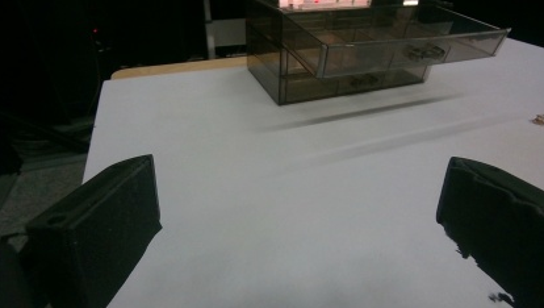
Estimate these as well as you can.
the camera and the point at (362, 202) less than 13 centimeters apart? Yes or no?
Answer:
No.
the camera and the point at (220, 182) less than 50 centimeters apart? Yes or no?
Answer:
Yes.
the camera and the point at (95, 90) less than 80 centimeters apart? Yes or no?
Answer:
No.
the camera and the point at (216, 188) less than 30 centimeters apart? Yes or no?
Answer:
Yes.
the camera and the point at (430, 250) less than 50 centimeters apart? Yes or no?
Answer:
Yes.
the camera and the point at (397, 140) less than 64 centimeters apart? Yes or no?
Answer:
Yes.
